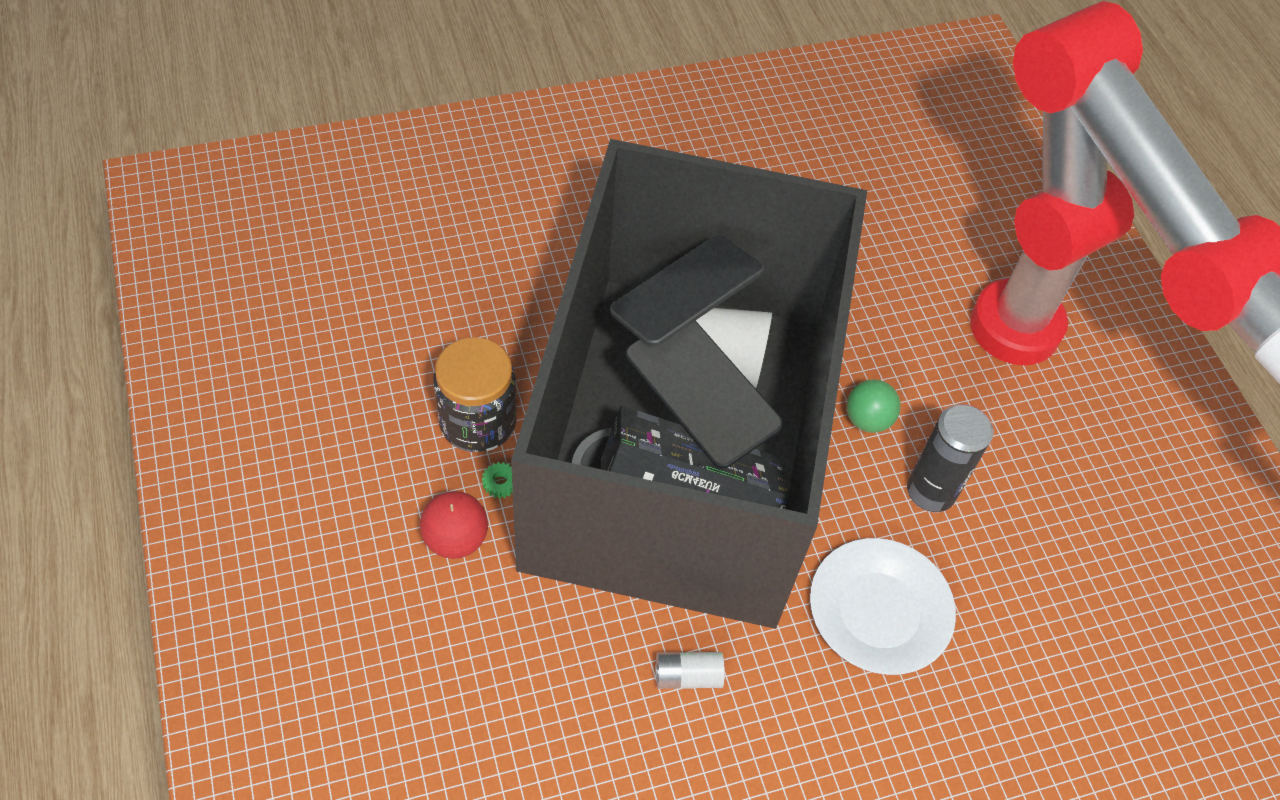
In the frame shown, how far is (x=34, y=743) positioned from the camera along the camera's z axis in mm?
2000

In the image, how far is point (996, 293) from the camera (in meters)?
1.430

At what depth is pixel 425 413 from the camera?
4.391 ft

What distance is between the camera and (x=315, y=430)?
4.327ft

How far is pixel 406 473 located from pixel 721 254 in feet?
1.279

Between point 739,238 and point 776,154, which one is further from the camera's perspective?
point 776,154

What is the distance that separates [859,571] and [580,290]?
393mm

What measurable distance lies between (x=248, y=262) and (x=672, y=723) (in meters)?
0.701

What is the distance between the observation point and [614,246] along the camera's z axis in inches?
54.70

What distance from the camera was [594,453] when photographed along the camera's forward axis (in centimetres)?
129.6

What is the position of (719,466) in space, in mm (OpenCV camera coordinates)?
(73, 61, 1164)

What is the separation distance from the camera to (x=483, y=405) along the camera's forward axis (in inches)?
49.03

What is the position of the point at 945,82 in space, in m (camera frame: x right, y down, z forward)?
(0.399, -0.414, 1.658)

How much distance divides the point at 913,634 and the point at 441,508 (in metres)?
0.473

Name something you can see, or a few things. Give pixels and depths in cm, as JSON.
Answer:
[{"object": "ball", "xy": [873, 406], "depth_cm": 131.8}, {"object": "jar", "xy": [475, 394], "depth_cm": 123.3}]

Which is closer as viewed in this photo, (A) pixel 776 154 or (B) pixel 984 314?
(B) pixel 984 314

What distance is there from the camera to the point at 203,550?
123.9 cm

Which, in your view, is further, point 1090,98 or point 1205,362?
point 1205,362
